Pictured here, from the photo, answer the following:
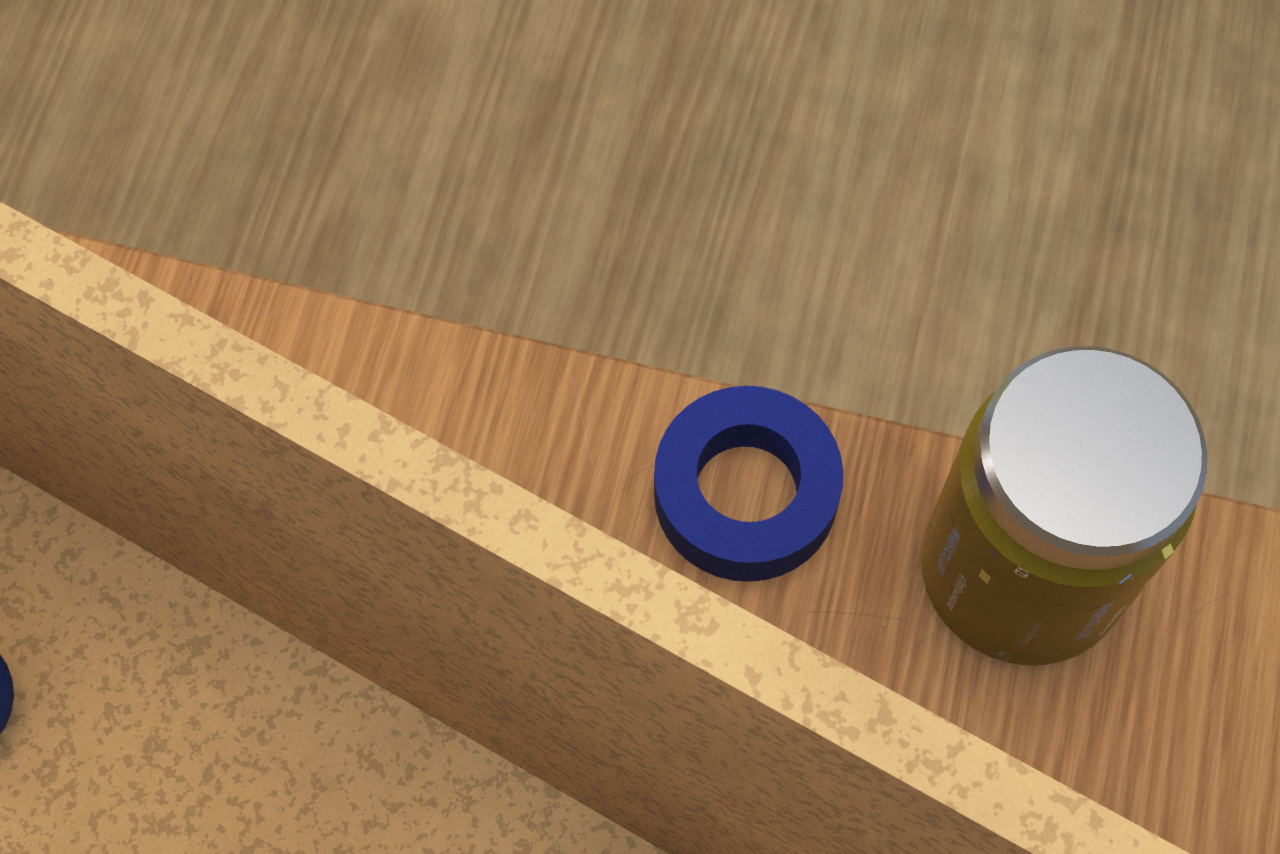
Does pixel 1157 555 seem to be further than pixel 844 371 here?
No

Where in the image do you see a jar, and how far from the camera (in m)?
(1062, 504), 0.486 m

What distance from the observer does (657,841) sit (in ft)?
1.790

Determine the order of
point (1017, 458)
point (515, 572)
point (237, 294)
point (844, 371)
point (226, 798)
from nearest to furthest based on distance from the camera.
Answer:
1. point (515, 572)
2. point (1017, 458)
3. point (226, 798)
4. point (237, 294)
5. point (844, 371)

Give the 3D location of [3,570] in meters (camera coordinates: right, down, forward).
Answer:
(-0.197, 0.044, 0.587)

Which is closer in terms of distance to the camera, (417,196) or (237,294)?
(237,294)

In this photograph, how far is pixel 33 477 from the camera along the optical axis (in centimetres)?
58.5

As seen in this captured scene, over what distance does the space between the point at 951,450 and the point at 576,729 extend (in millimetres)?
191

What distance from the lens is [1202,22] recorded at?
59.25 inches

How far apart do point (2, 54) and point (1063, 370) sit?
1.204m

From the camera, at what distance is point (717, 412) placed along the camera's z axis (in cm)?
58.9

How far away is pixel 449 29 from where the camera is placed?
1505 millimetres

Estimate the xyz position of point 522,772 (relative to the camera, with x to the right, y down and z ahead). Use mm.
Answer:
(-35, 102, 563)

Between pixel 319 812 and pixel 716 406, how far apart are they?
17.1 cm

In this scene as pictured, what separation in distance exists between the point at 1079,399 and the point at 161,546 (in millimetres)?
271

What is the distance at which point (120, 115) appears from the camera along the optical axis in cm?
147.7

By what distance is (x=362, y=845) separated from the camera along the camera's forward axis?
1.822 ft

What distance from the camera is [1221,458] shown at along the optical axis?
1366 mm
